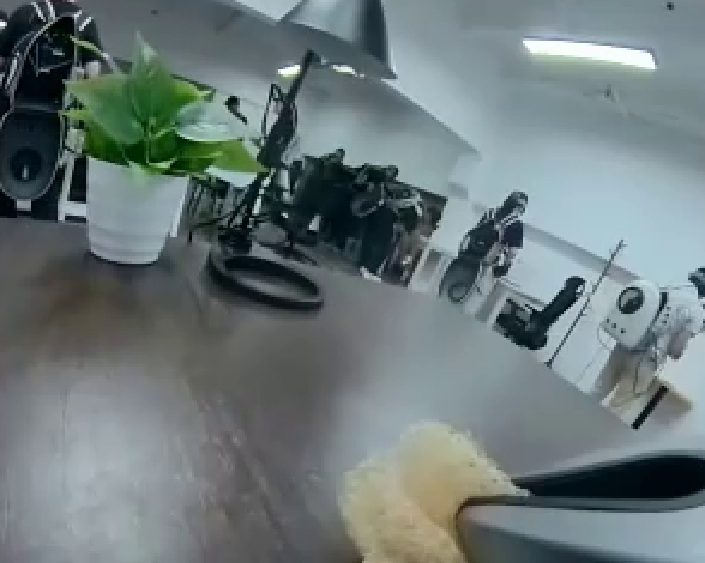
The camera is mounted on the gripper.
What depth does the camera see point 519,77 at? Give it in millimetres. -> about 4290 mm
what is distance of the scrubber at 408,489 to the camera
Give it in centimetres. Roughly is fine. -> about 11 cm
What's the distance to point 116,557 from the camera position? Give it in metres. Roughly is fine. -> about 0.09 m
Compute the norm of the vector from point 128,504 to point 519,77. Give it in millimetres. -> about 5407 mm
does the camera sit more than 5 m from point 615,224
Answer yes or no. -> no
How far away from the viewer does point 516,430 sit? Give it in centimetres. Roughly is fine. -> about 31 cm
